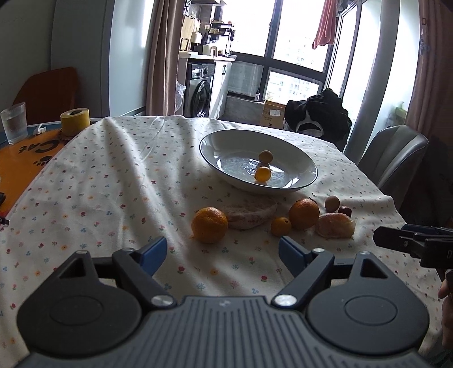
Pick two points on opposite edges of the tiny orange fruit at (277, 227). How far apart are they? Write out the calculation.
Physical size ≈ 2.5 cm
Edge pixels: (270, 227), (291, 227)
Size in the image = 291 - 270 = 21 px
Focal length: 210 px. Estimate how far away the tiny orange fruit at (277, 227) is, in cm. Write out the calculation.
Distance from the camera = focal length · physical size / size in the image = 210 · 2.5 / 21 = 25.0 cm
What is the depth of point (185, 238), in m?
0.227
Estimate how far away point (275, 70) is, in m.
2.416
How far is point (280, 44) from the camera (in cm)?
218.7
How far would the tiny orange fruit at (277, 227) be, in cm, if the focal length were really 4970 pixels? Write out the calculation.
Distance from the camera = focal length · physical size / size in the image = 4970 · 2.5 / 21 = 591.7 cm
